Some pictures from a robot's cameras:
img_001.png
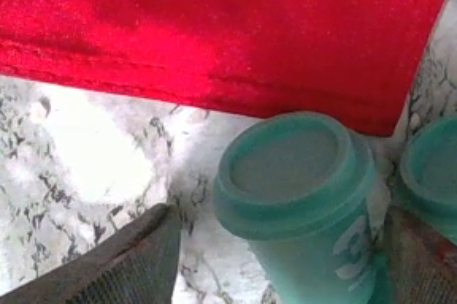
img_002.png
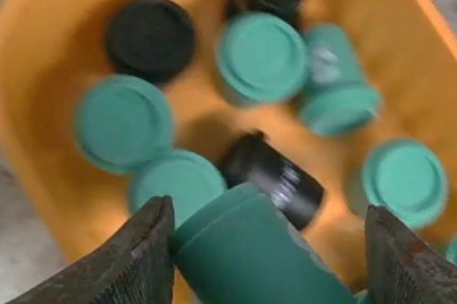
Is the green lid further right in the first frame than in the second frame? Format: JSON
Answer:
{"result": "yes"}
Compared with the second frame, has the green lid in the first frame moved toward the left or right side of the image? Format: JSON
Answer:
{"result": "right"}
